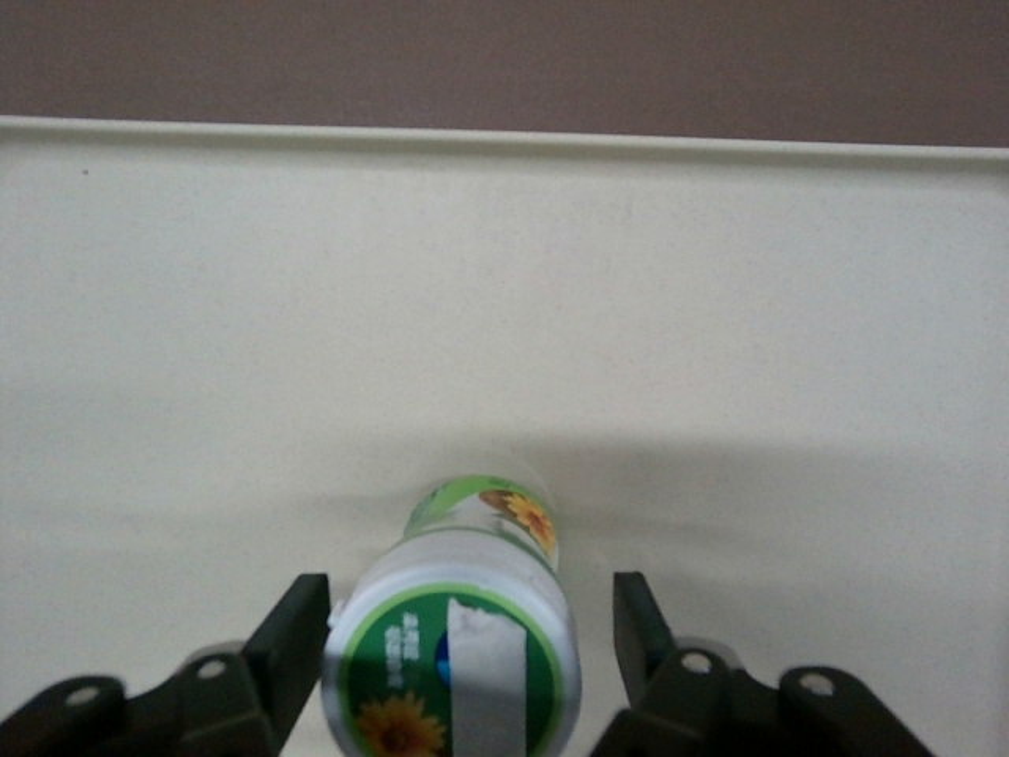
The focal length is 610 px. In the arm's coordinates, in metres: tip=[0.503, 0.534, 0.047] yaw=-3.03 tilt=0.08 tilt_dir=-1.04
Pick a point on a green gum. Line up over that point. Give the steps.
Green gum: at (457, 647)
Spot straight below the gripper: (473, 588)
Offset right in the image ≈ 0.000 m
Offset up in the image ≈ 0.000 m
Image right, in the arm's axes = (cos(yaw), sin(yaw)) = (cos(-3.03), sin(-3.03)) = (-0.994, -0.111)
Image up, in the arm's axes = (-sin(yaw), cos(yaw)) = (0.111, -0.994)
Move = offset right × image right + offset up × image up = 0.000 × (-0.994, -0.111) + 0.000 × (0.111, -0.994) = (0.000, 0.000) m
Target = tip + move = (0.503, 0.534) + (0.000, 0.000) = (0.503, 0.534) m
Distance to move = √(0.000² + 0.000²) = 0.000 m
Already lined up (within 0.02 m)? 0.000 < 0.02, so yes
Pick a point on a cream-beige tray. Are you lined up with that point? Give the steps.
Cream-beige tray: at (473, 284)
Spot straight below the gripper: (473, 588)
Offset right in the image ≈ -0.004 m
Offset up in the image ≈ 0.082 m
Image right, in the arm's axes = (cos(yaw), sin(yaw)) = (cos(-3.03), sin(-3.03)) = (-0.994, -0.111)
Image up, in the arm's axes = (-sin(yaw), cos(yaw)) = (0.111, -0.994)
Move = offset right × image right + offset up × image up = -0.004 × (-0.994, -0.111) + 0.082 × (0.111, -0.994) = (0.013, -0.081) m
Target = tip + move = (0.503, 0.534) + (0.013, -0.081) = (0.516, 0.453) m
Distance to move = √(0.013² + (-0.081)²) = 0.082 m
Lined up (within 0.02 m)? 0.082 ≥ 0.02, so no
